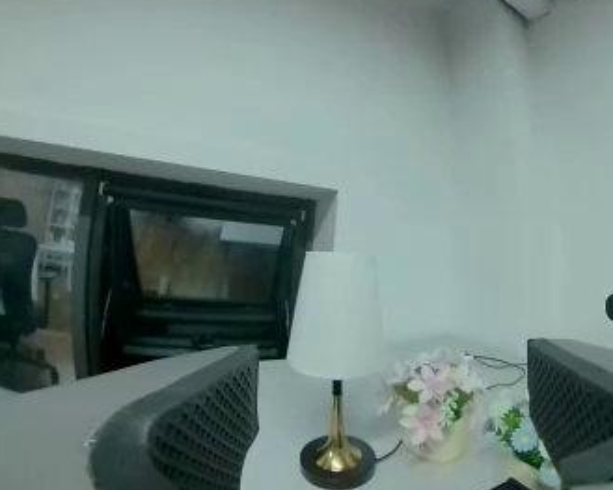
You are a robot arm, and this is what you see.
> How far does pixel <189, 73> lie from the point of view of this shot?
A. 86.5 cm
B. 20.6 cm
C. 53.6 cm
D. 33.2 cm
A. 86.5 cm
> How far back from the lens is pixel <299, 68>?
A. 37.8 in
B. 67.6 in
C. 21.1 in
A. 37.8 in
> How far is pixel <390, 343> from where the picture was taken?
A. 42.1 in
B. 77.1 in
A. 42.1 in
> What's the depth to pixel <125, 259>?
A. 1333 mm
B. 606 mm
A. 1333 mm
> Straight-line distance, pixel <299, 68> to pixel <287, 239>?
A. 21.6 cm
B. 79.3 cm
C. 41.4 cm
B. 79.3 cm
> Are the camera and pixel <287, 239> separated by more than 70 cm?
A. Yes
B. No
A. Yes
